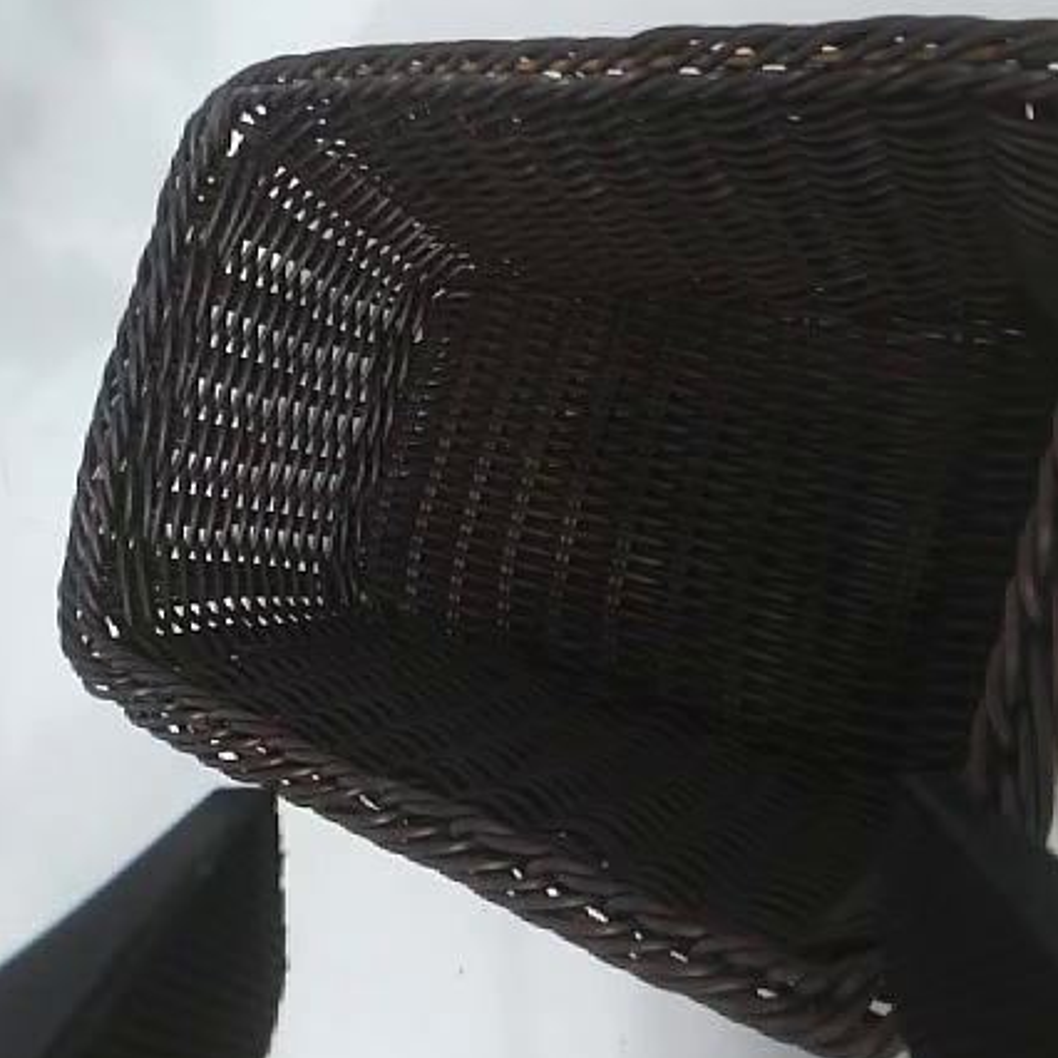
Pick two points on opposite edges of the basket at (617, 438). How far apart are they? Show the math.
True size ≈ 18.9 cm
Opposite edges: (497, 900), (726, 31)
Size in the image = √((726 − 497)² + (900 − 31)²) = 899 px
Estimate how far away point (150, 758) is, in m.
0.492
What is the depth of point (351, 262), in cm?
41.5
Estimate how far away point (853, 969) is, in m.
0.218
